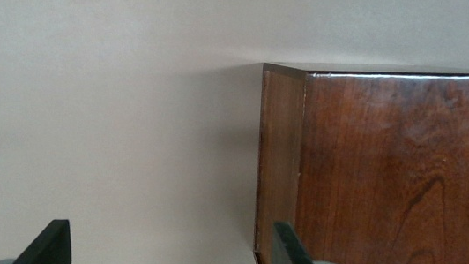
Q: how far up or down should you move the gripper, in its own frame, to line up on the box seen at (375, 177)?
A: 3.1 centimeters down
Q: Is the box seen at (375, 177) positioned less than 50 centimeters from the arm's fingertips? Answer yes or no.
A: yes
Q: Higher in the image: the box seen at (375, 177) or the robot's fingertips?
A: the box seen at (375, 177)
